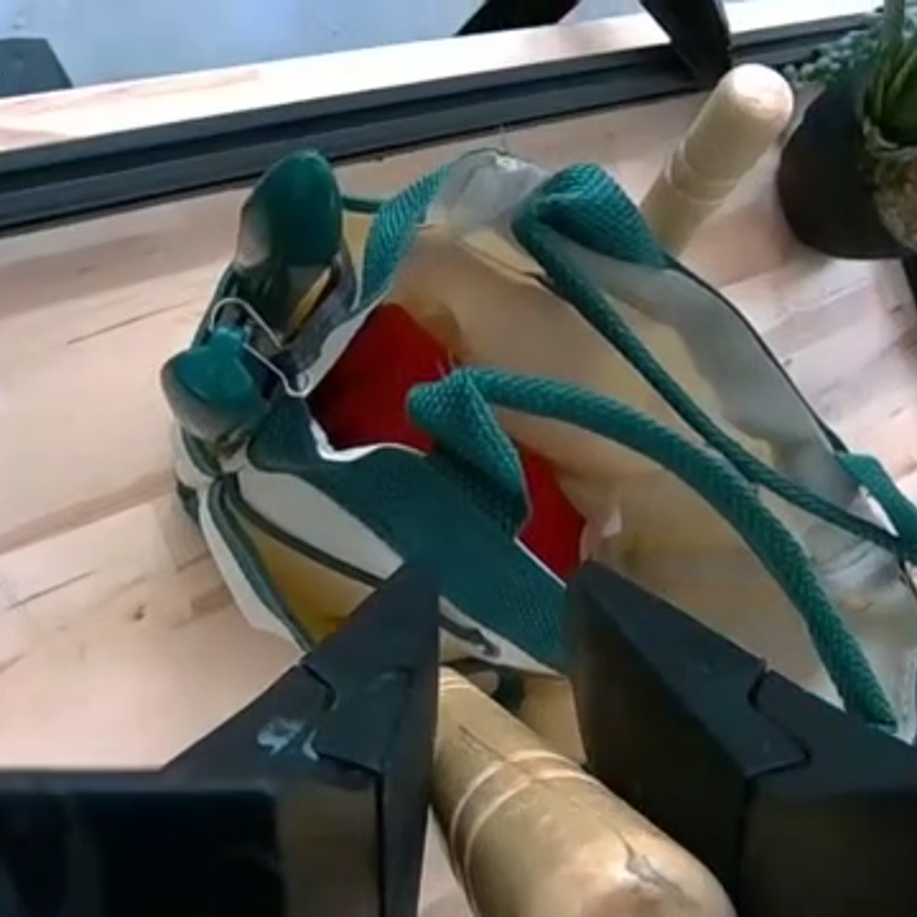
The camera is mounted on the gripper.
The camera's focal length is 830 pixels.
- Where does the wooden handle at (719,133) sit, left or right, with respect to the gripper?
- Right
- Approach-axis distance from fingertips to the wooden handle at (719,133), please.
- 9.5 centimeters
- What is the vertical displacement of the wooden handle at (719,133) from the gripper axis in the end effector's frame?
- Up 6.2 centimeters
